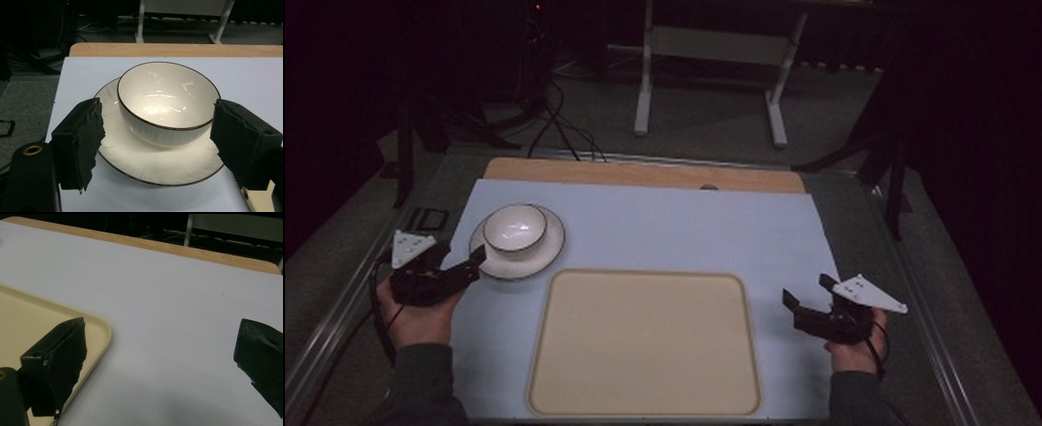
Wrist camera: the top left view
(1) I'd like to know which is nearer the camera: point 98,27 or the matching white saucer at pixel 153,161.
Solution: the matching white saucer at pixel 153,161
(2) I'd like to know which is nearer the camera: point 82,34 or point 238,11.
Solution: point 82,34
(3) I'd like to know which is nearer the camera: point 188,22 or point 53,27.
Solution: point 53,27
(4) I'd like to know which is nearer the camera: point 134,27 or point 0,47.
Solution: point 0,47
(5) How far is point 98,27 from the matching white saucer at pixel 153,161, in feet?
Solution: The distance is about 6.2 feet.
